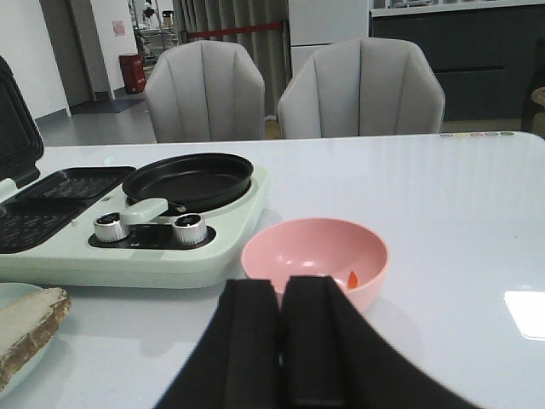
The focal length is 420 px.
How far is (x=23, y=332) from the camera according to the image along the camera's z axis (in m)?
0.323

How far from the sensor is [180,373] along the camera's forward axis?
0.244ft

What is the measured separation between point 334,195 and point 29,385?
1.436ft

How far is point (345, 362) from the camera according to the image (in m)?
0.078

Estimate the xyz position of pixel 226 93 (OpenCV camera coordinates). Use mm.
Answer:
(-186, -428, 1774)

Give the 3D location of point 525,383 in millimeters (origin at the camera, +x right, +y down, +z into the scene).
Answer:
(183, 135, 301)

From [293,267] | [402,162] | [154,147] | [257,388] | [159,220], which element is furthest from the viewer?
[154,147]

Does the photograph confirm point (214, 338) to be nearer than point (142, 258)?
Yes

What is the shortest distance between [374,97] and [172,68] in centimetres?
88.4

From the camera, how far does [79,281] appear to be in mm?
422

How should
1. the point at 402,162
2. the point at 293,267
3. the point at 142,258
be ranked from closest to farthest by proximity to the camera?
1. the point at 142,258
2. the point at 293,267
3. the point at 402,162

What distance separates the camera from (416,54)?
1.217 m

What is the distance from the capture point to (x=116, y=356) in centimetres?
36.3

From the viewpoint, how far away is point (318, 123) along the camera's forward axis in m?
1.315

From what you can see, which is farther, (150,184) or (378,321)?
(150,184)

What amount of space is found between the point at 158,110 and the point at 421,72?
3.343 ft

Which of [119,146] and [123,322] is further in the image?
[119,146]

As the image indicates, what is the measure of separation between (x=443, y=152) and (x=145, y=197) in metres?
0.526

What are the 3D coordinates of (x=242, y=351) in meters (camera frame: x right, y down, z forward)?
(-0.005, 0.030, 0.081)

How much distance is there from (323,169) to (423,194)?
18.4 centimetres

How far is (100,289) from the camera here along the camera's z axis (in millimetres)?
450

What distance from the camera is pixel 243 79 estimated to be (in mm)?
1708

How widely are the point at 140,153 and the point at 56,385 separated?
626 mm
